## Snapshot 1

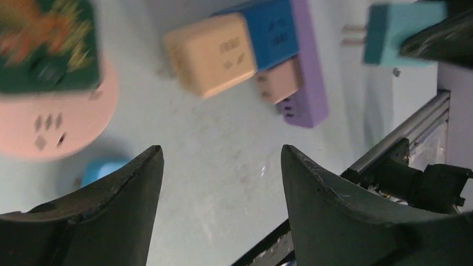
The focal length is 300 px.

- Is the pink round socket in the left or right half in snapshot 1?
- left
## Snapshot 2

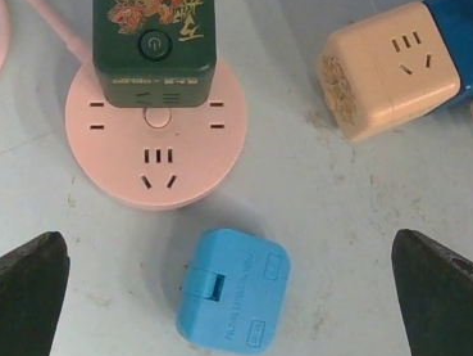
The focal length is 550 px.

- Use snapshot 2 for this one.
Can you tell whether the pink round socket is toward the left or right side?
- left
